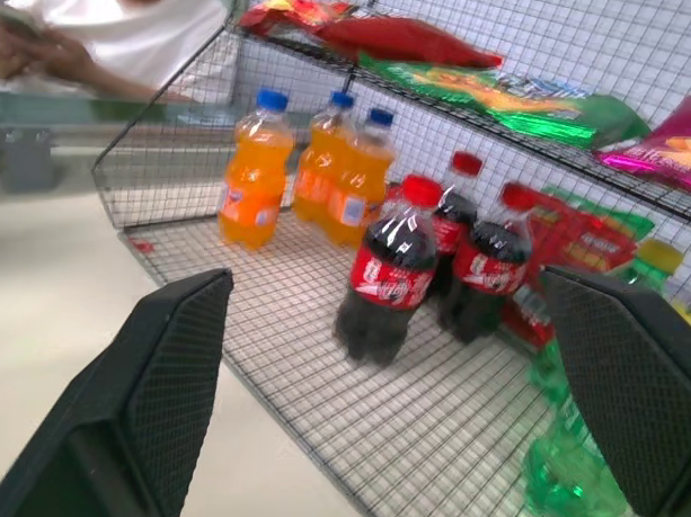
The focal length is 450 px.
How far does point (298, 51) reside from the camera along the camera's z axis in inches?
14.90

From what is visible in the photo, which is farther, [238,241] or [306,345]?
[238,241]

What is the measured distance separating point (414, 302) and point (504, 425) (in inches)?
4.95

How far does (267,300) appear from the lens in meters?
0.415

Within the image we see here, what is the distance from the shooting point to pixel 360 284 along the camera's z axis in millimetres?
353

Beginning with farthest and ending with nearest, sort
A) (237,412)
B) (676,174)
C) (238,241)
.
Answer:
(238,241) → (237,412) → (676,174)

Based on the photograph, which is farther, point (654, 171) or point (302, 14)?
point (302, 14)

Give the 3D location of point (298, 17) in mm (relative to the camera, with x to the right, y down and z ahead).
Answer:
(-36, -185, 340)

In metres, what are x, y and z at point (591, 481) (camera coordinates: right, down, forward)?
(0.147, 0.134, 0.265)

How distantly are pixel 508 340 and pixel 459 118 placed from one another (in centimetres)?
27.2

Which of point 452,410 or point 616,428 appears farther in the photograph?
point 452,410

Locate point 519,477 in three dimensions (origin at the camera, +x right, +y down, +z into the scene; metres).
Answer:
(0.126, 0.158, 0.320)

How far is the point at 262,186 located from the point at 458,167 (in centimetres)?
19.3

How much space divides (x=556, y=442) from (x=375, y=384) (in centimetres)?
13.8

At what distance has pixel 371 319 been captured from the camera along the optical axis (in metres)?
0.358

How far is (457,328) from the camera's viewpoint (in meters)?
0.445

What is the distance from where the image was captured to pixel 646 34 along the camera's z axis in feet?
2.102

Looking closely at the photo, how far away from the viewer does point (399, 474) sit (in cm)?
29.4

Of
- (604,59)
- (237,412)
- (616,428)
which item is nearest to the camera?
(616,428)

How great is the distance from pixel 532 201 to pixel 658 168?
0.172m

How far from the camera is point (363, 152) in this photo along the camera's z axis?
19.24 inches

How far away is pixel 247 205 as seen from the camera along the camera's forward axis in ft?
1.460

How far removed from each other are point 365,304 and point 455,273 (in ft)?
0.391
